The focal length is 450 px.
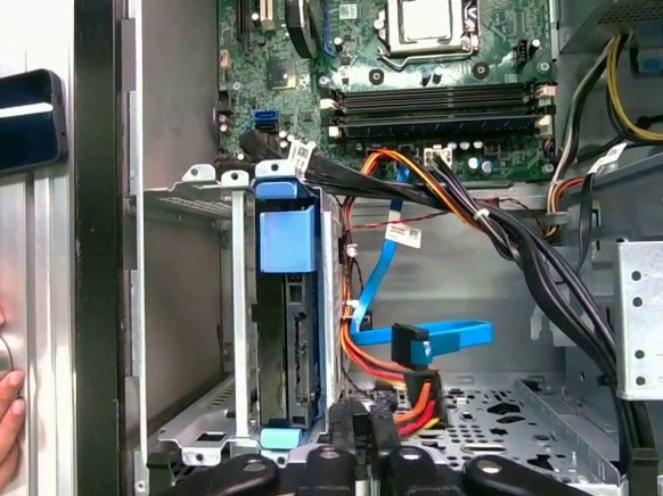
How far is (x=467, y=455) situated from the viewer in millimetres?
217

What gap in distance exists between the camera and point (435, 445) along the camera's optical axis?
23.0 cm

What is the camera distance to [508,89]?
1.025ft

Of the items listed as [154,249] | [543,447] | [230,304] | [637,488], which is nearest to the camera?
[637,488]

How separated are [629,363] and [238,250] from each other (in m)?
0.16

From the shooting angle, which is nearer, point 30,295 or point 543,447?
point 543,447

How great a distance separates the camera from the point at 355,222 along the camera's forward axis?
34.1 cm

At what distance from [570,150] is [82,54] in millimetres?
294

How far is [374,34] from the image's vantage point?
1.089ft

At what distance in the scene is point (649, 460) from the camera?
0.532ft

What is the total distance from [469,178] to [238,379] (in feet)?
0.71

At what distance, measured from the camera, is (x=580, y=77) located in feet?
1.06

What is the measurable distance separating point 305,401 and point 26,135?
331mm

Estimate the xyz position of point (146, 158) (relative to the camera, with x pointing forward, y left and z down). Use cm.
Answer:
(23.3, 9.6, -4.6)

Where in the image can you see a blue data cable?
(425,337)

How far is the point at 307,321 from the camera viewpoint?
200mm

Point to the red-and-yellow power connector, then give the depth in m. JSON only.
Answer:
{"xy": [416, 401], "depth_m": 0.188}

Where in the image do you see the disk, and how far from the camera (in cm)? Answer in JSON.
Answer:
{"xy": [291, 345], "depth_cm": 19.7}

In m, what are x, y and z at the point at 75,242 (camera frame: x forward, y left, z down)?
(0.185, 0.106, -0.002)

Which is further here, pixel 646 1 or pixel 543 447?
pixel 646 1
